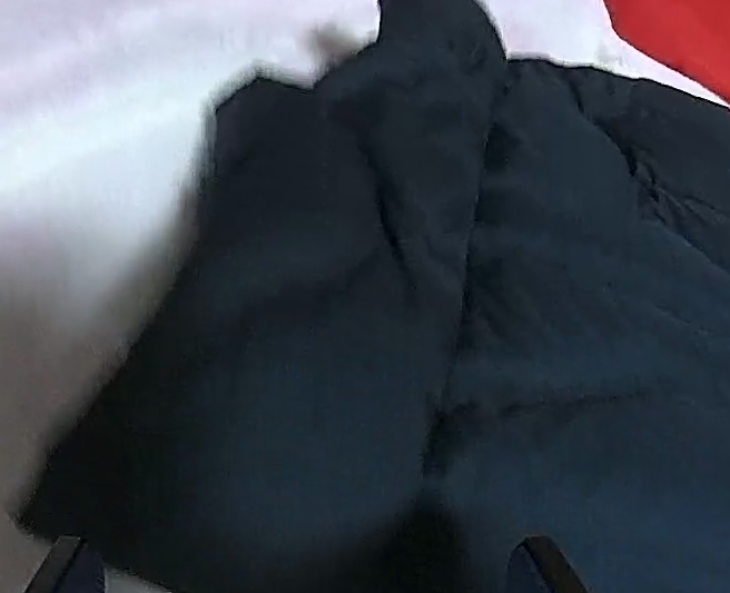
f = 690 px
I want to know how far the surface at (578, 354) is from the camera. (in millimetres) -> 204 millimetres
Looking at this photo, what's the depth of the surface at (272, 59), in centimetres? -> 36.3 centimetres
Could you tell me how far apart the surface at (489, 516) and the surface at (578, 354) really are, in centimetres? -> 6.8 centimetres
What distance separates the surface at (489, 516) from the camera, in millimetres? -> 159 millimetres
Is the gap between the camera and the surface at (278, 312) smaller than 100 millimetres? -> Nope
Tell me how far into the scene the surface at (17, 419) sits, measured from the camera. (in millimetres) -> 194 millimetres
